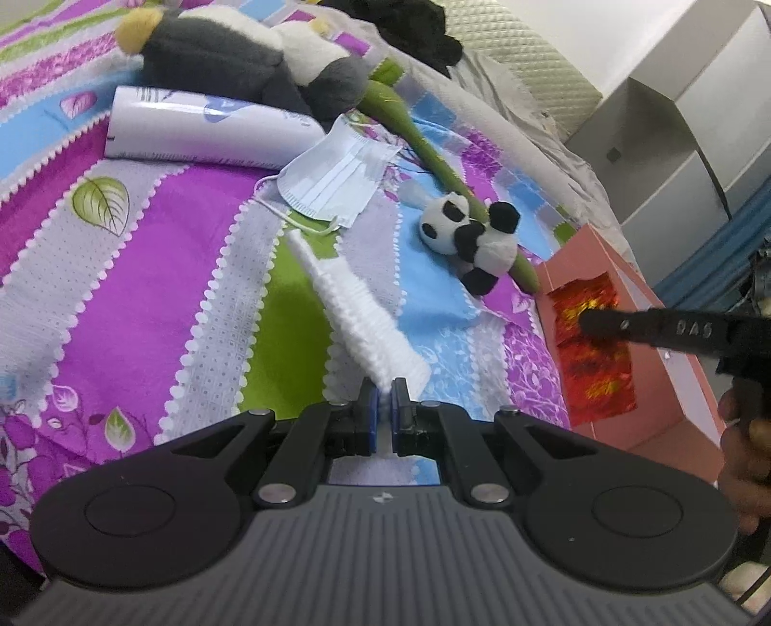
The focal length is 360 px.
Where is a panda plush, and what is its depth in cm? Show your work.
Location: (448, 231)
Endpoints: (443, 196), (510, 270)
Span in the image = sqrt((510 - 443)**2 + (270 - 196)**2) = 100 px
True span ~ 10.2 cm
Depth = focal length * true span / span in the image = 360 * 10.2 / 100 = 36.7 cm
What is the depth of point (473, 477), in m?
0.065
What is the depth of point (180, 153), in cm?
23.7
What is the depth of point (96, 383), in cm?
12.7
